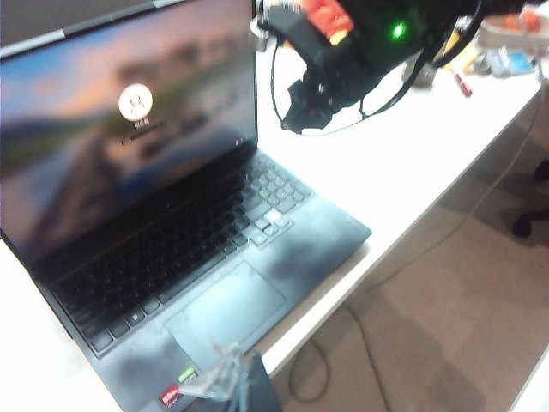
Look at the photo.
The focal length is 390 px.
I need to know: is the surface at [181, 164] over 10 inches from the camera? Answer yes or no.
yes
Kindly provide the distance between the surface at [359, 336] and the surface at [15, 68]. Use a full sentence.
As the crow flies, the surface at [359, 336] to the surface at [15, 68] is 46 inches.
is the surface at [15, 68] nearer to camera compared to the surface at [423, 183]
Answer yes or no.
yes
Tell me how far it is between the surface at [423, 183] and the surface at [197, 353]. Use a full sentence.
The Euclidean distance from the surface at [423, 183] to the surface at [197, 353] measures 17 inches.
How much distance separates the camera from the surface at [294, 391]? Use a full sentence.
The distance from the camera to the surface at [294, 391] is 45 inches.
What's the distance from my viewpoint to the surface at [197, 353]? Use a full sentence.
The depth of the surface at [197, 353] is 16 inches.
